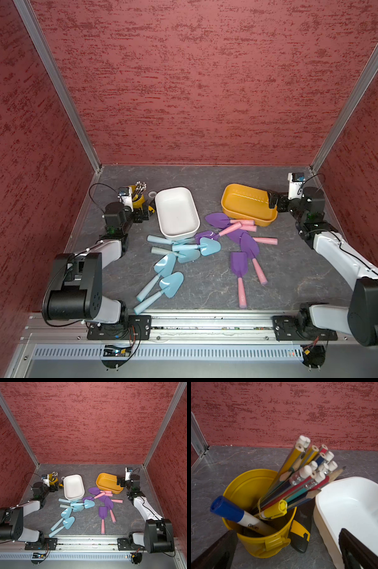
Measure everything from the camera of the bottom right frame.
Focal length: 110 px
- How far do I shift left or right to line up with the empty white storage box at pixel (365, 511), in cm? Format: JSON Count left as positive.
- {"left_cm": -19.2}
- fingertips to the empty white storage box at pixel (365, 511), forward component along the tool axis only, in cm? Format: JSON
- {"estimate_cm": 12.9}
